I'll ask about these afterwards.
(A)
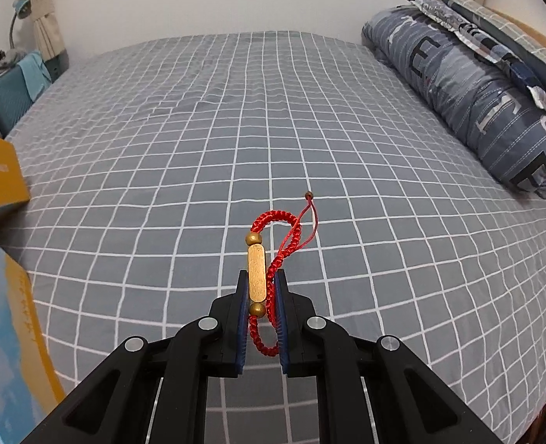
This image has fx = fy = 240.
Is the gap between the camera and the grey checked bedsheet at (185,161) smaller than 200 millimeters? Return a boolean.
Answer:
false
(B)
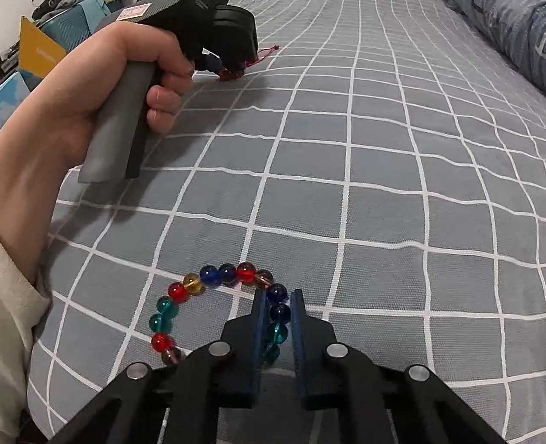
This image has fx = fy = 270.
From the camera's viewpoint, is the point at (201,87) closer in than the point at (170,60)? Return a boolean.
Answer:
false
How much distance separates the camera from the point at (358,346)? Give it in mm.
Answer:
101 millimeters
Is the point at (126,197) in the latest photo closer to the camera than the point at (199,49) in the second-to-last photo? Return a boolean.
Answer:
true
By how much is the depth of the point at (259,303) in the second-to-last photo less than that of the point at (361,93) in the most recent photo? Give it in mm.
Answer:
107 millimeters
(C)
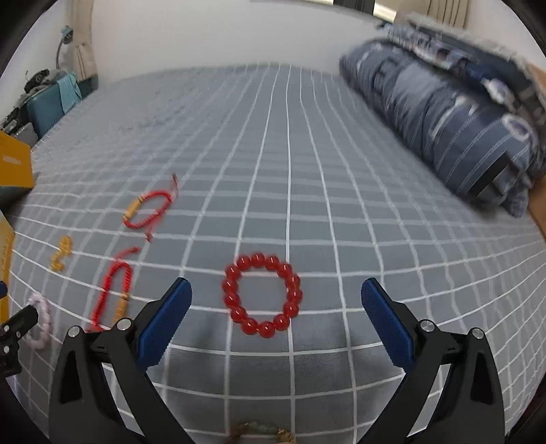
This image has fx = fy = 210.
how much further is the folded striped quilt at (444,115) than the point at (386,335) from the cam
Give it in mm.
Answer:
227 millimeters
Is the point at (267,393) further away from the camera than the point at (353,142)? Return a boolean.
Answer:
false
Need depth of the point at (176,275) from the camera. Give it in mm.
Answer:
176 millimeters
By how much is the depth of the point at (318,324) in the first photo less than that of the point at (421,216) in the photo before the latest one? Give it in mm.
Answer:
58 millimeters
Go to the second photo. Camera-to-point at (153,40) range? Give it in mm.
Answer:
122 millimeters
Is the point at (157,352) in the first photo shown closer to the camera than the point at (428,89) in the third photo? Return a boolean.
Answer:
true
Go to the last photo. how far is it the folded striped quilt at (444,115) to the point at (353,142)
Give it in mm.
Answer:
232 millimeters
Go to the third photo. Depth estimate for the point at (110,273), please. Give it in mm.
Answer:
156 millimeters
